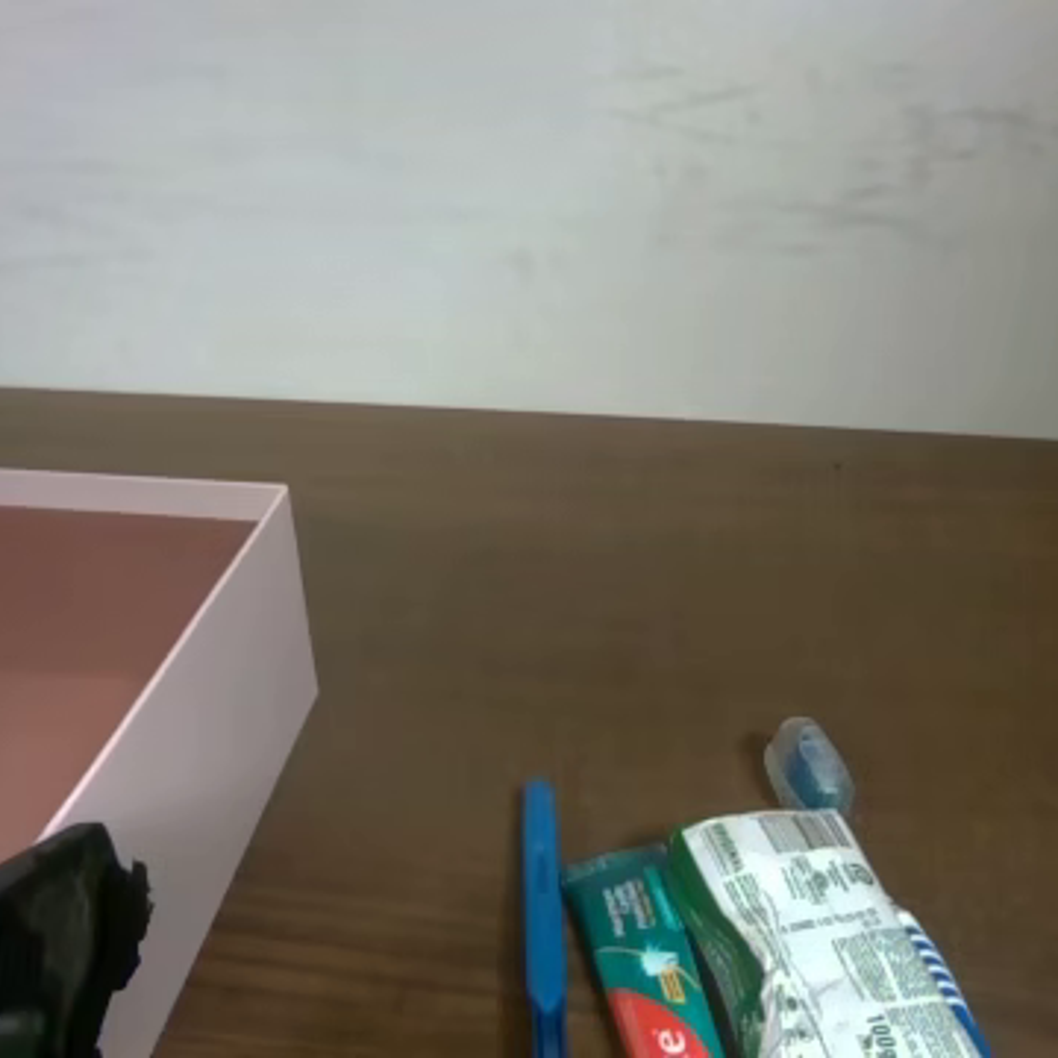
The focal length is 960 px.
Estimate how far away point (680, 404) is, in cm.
61.8
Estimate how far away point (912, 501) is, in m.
0.533
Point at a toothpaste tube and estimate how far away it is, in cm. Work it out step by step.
Location: (627, 921)
Endpoints: (599, 975), (689, 948)
Span in the image = sqrt((689 - 599)^2 + (975 - 948)^2) = 94 px
Physical span ≈ 2.6 cm
Depth = focal length * physical span / span in the image = 960 * 2.6 / 94 = 26.6 cm
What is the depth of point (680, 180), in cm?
54.8
